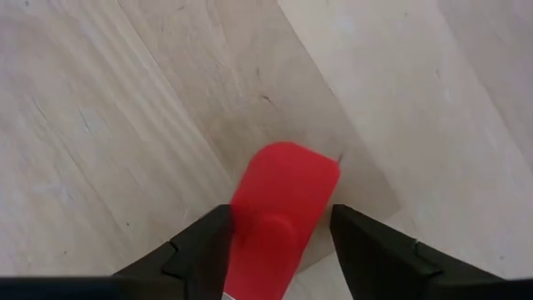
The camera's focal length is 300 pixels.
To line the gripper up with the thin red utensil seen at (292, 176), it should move 0.1 cm to the right and 2.2 cm up.
